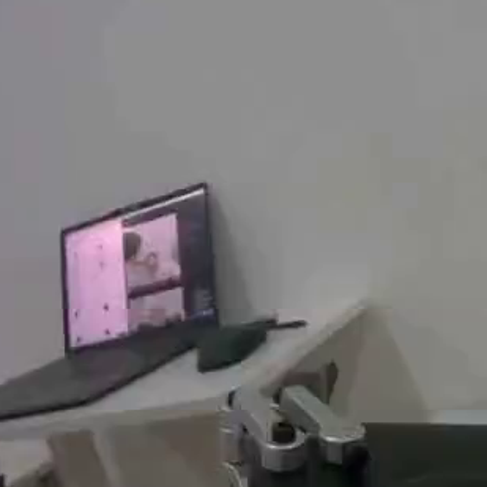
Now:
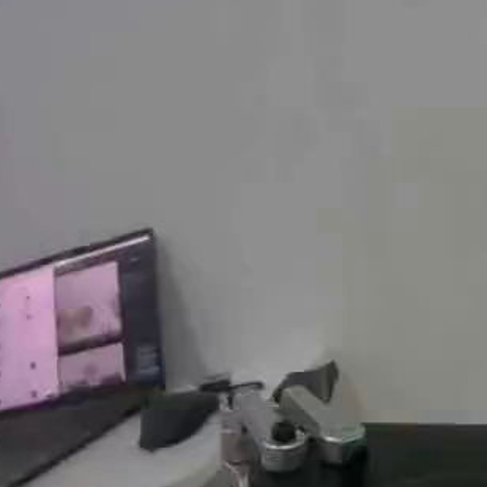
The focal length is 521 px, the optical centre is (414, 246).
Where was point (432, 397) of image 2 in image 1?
[465, 342]
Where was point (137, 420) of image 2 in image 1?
[195, 349]
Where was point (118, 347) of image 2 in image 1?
[179, 291]
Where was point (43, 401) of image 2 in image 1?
[115, 338]
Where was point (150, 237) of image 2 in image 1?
[205, 190]
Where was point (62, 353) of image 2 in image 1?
[130, 297]
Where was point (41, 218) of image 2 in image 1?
[110, 174]
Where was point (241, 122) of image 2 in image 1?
[287, 80]
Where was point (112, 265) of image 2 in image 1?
[172, 216]
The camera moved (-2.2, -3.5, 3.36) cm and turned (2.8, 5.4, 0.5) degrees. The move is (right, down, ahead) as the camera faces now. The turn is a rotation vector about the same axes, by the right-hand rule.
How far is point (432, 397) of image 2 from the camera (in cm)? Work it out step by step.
Match in image 1: (465, 342)
Lens distortion: small
Without the rotation = (465, 342) rotated by (-2.8, -5.4, -0.5) degrees = (417, 368)
Disparity in y = 368 − 397 = -29 px
Pixels from centre = 368 − 246 = 122 px
Depth = (focal length × move down − pixels from centre × move ahead) / disparity = (521 × (-3.5) − 122 × 3.36) / (-29) = (-1823.5 − 409.92) / (-29) = -2233.42 / (-29) = 77.0 cm
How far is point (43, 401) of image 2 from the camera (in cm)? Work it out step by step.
Match in image 1: (115, 338)
Lens distortion: small
Without the rotation = (115, 338) rotated by (-2.8, -5.4, -0.5) degrees = (43, 374)
Disparity in y = 374 − 401 = -27 px
Pixels from centre = 374 − 246 = 128 px
Depth = (focal length × move down − pixels from centre × move ahead) / disparity = (521 × (-3.5) − 128 × 3.36) / (-27) = (-1823.5 − 430.08) / (-27) = -2253.58 / (-27) = 83.5 cm
